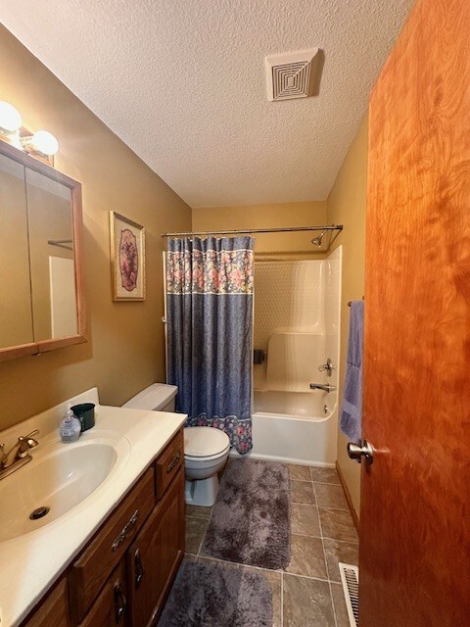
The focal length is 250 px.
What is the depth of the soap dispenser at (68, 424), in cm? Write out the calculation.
Edge pixels: (70, 408), (70, 443)
Real size ≈ 14.4 cm
Size in the image = 443 − 408 = 35 px
Distance from the camera = focal length × real size ÷ size in the image = 250 × 14.4 ÷ 35 = 102.9 cm
